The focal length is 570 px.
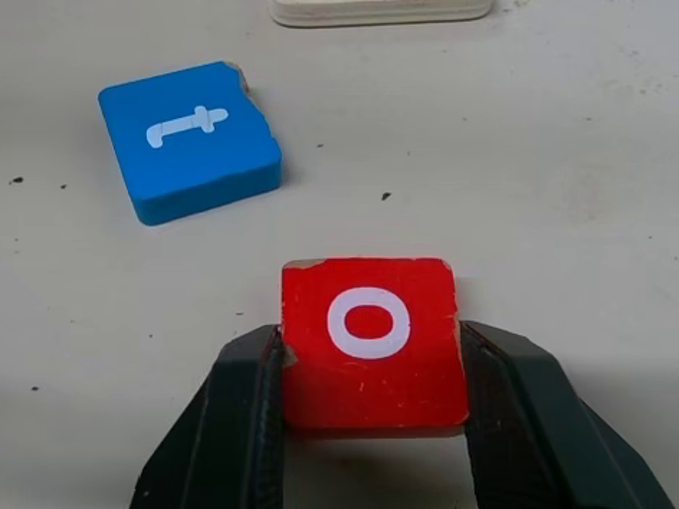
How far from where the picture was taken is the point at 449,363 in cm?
9.2

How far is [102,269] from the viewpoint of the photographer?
4.40 inches

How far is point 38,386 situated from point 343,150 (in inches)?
3.17

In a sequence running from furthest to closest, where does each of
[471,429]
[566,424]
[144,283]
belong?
[144,283] → [471,429] → [566,424]

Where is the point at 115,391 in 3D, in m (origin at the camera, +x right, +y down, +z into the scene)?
(-0.040, 0.025, 0.099)

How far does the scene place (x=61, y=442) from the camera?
0.093 metres

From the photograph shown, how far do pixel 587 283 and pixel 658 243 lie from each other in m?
0.021

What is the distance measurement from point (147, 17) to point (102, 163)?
5.0 cm

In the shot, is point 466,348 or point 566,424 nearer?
point 566,424

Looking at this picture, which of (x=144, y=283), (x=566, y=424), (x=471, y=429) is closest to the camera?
(x=566, y=424)

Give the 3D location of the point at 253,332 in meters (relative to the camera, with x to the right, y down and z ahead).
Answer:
(-0.014, 0.013, 0.094)

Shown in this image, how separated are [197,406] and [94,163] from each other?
78 millimetres

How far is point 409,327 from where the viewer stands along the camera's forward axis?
95 millimetres

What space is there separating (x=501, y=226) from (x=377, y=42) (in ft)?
0.206

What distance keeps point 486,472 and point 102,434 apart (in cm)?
6.4

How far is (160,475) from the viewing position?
2.45 inches

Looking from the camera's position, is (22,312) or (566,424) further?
(22,312)

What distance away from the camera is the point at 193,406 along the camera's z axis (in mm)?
71

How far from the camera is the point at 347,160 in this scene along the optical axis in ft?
0.428

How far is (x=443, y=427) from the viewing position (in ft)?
0.288

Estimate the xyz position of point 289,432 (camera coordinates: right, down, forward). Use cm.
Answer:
(-0.8, 2.8, 8.8)

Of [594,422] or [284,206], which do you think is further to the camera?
[284,206]

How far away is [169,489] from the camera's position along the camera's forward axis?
60 millimetres
